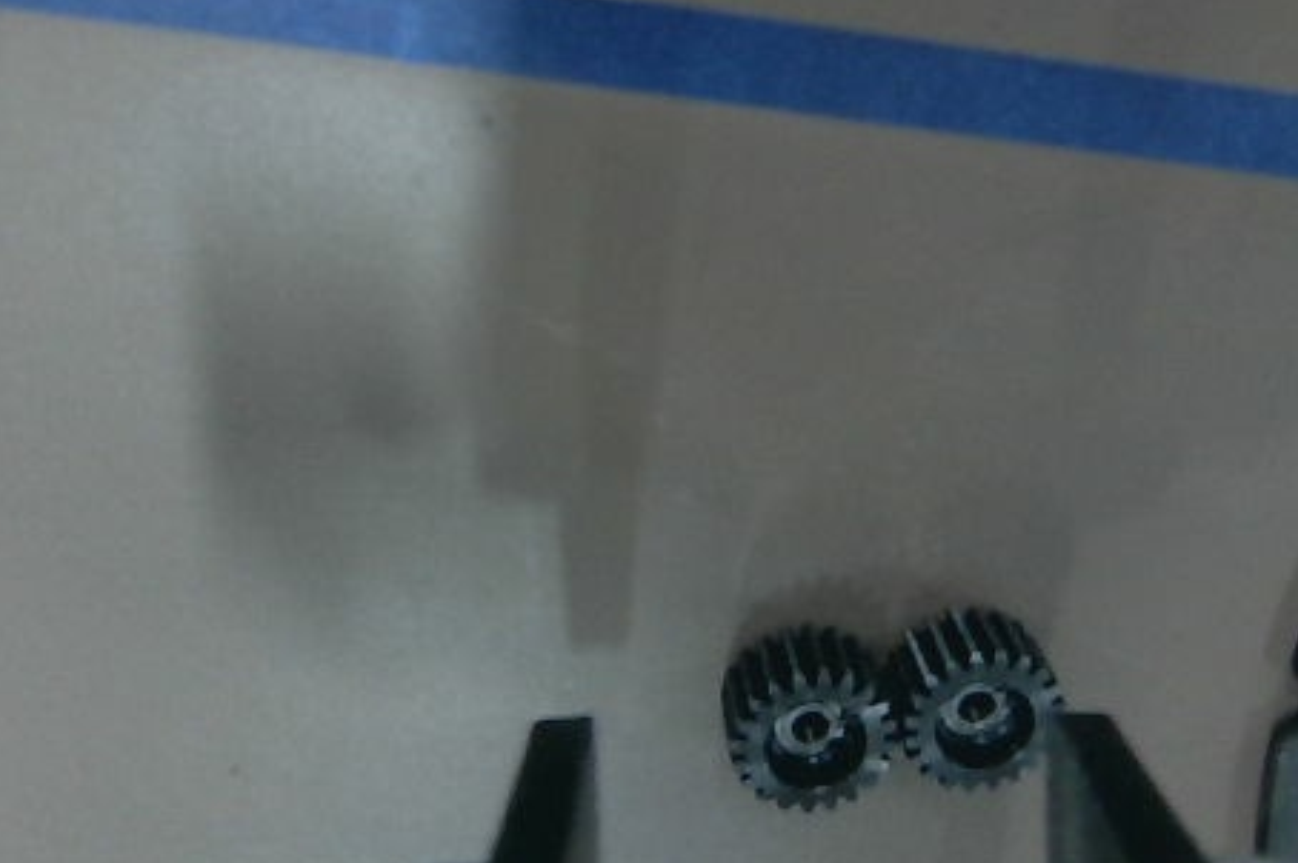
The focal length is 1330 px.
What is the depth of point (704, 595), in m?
0.171
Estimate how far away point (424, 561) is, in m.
0.165
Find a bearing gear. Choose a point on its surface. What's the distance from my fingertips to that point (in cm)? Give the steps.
Where the fingertips would meet: at (819, 786), depth ≈ 16.0 cm
Bearing gear: at (801, 692), depth ≈ 16.7 cm
Ahead = object depth − fingertip depth = 16.7 − 16.0 = 0.7 cm
Right of the fingertips ≈ -0.2 cm
Down from the fingertips ≈ -0.9 cm
Straight-line distance = √(ahead² + right² + down²) = √(0.7² + (-0.2)² + (-0.9)²) = 1.2 cm
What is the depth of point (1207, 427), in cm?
17.1
